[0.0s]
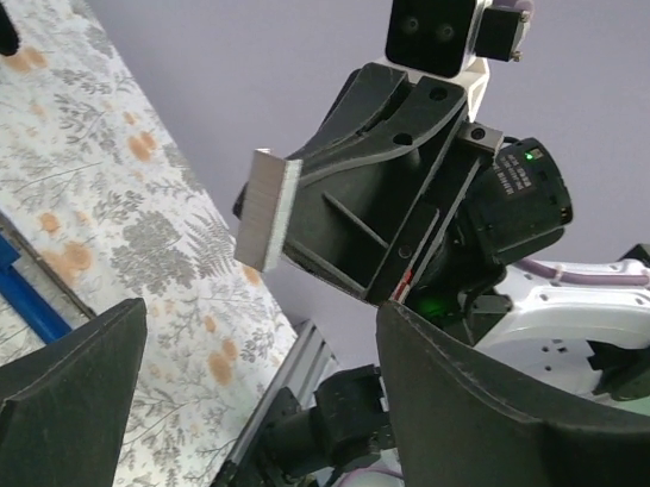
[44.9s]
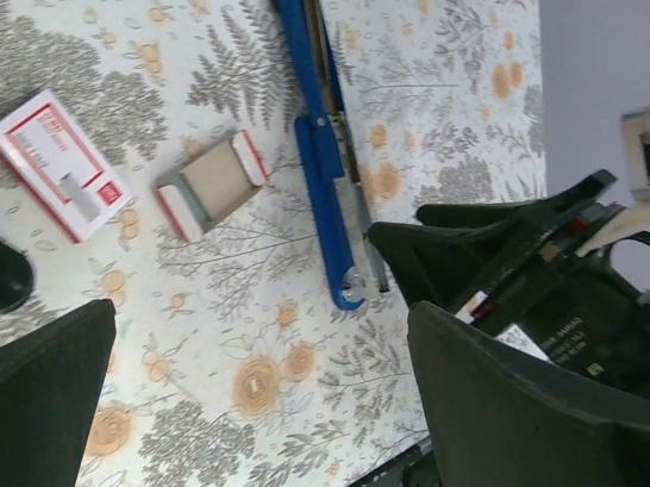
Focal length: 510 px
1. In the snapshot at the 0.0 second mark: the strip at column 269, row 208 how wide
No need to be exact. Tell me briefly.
Roughly 15 millimeters.
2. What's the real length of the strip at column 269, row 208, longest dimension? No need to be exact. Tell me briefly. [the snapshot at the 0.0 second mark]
35 millimeters.
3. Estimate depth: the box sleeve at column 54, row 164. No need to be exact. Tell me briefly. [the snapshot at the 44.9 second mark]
It's roughly 249 millimeters from the lens.
